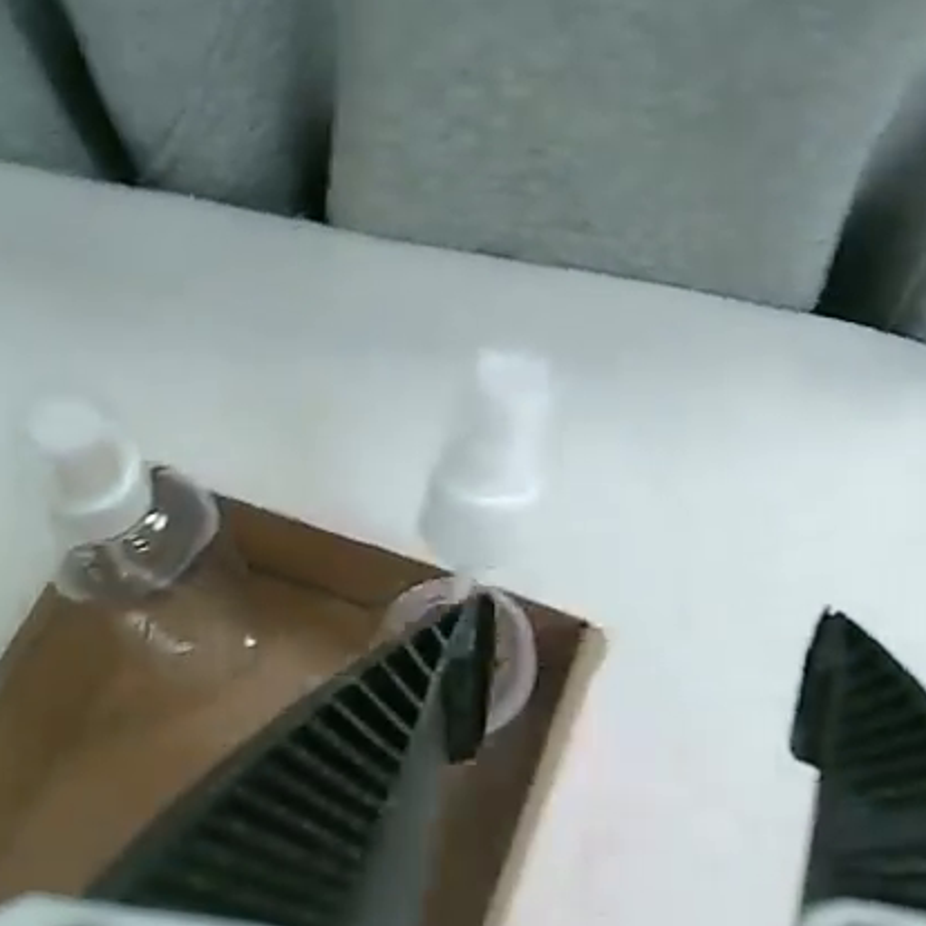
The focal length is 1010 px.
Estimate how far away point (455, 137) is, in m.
0.358
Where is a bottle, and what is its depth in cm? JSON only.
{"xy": [148, 553], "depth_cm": 24.5}
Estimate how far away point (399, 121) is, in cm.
36.0
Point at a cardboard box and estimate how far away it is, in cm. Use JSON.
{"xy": [43, 788], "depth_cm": 30.1}
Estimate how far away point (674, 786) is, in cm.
31.4
